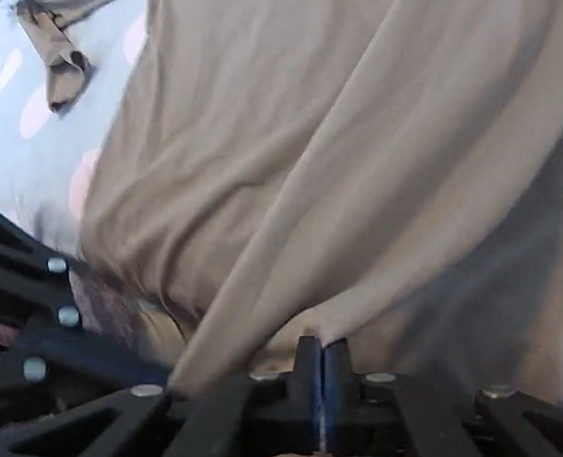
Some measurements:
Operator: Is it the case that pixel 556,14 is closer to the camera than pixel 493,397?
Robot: no
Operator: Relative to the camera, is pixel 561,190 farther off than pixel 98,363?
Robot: yes
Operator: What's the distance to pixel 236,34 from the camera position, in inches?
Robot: 15.3
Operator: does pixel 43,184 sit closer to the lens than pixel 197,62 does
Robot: no
